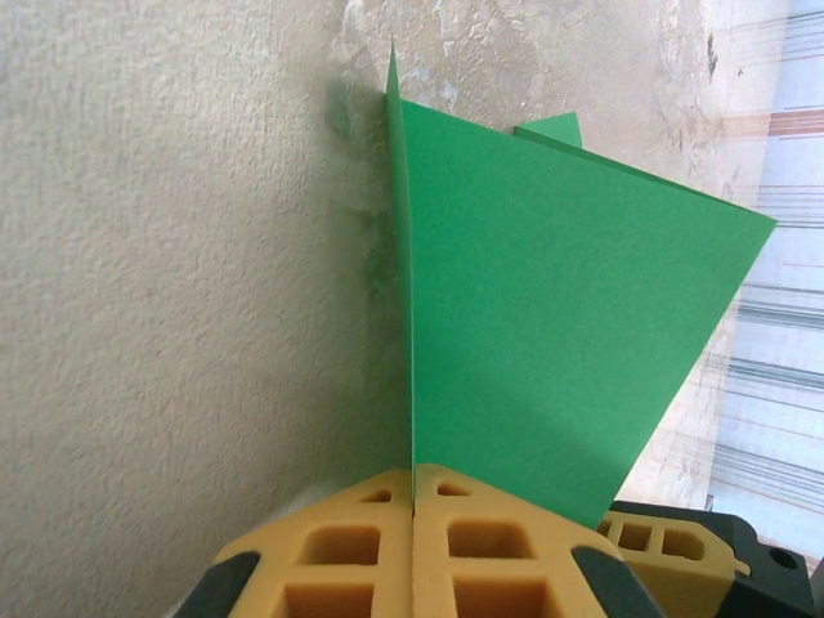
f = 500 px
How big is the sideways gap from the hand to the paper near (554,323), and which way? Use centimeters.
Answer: right 3
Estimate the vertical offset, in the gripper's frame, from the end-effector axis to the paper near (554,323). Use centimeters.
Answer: up 2
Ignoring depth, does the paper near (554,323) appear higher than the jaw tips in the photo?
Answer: yes
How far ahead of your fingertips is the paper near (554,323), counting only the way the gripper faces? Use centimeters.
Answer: 3
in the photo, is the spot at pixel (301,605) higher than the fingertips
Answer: no
